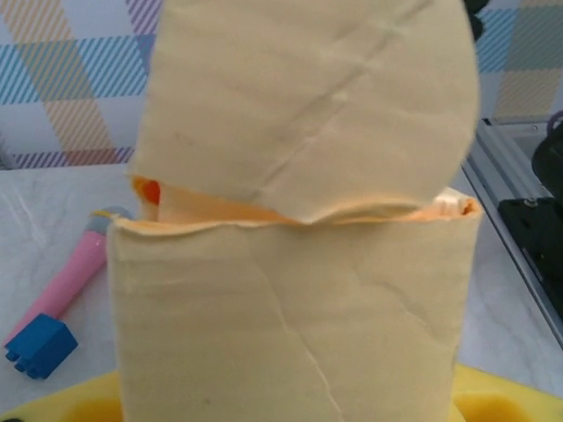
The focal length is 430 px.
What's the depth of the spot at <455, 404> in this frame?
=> about 6.7 cm
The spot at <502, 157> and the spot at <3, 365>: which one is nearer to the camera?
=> the spot at <3, 365>
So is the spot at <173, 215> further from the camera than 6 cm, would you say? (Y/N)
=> N
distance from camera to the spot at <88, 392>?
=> about 7.0 cm
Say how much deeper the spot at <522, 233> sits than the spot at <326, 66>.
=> about 40.1 cm
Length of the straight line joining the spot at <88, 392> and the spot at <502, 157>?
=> about 61.6 cm
